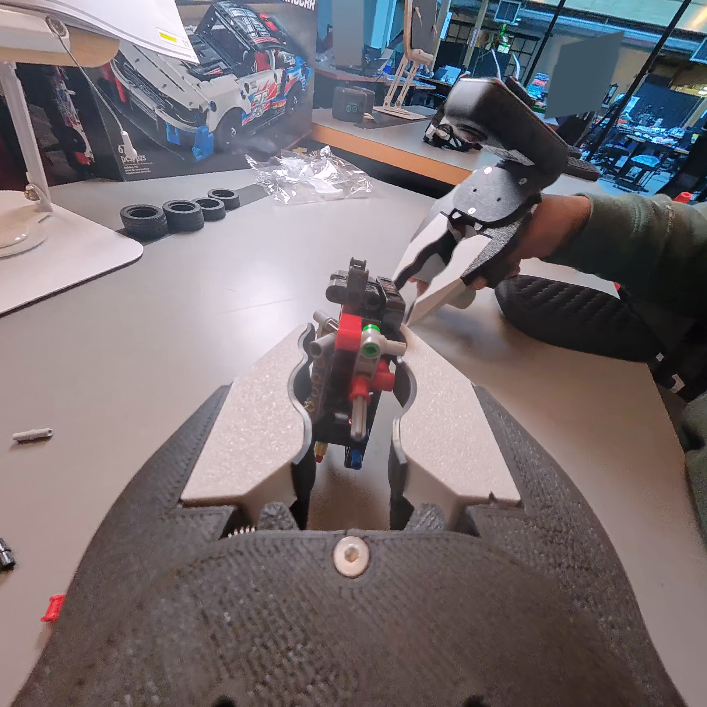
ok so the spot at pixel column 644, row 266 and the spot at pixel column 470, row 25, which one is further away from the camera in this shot That's the spot at pixel column 470, row 25.
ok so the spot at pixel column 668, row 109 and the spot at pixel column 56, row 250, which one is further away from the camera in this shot That's the spot at pixel column 668, row 109.
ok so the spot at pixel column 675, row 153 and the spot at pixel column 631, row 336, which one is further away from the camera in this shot That's the spot at pixel column 675, row 153.
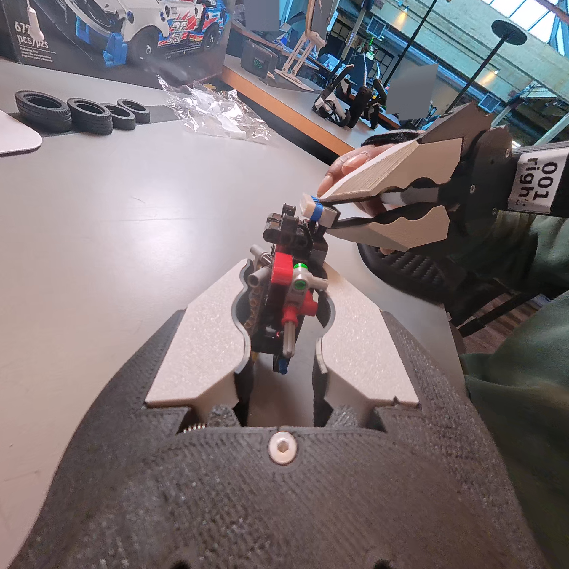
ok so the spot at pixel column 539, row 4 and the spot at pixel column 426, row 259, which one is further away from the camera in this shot That's the spot at pixel column 539, row 4.
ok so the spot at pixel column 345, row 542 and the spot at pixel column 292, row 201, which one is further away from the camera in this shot That's the spot at pixel column 292, row 201.
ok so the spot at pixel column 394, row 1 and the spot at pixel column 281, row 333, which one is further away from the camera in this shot That's the spot at pixel column 394, row 1.
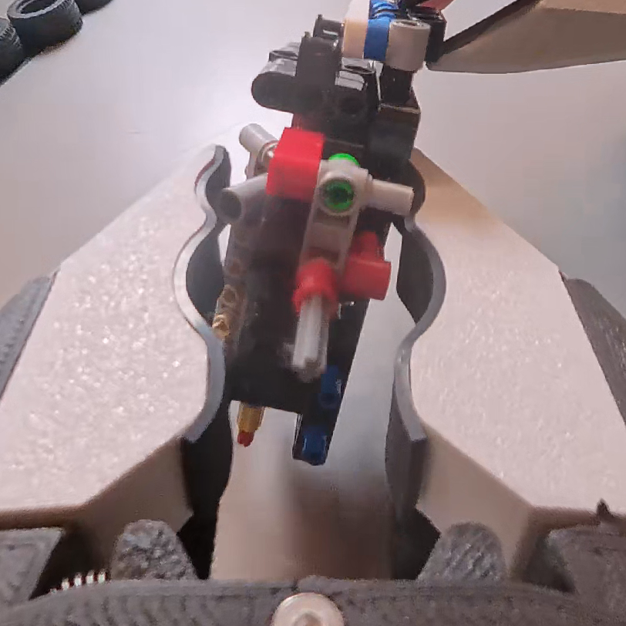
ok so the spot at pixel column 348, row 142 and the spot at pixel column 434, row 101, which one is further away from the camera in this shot That's the spot at pixel column 434, row 101.
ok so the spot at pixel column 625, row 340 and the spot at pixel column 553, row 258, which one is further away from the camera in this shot That's the spot at pixel column 553, row 258.
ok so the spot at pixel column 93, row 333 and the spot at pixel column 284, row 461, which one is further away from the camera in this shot That's the spot at pixel column 284, row 461.
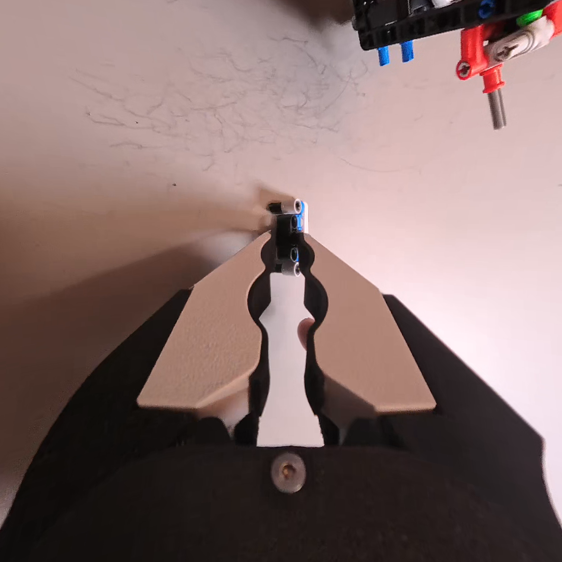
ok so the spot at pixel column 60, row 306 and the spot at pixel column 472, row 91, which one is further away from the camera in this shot That's the spot at pixel column 472, row 91.
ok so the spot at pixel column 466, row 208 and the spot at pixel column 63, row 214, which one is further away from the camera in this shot That's the spot at pixel column 466, row 208.
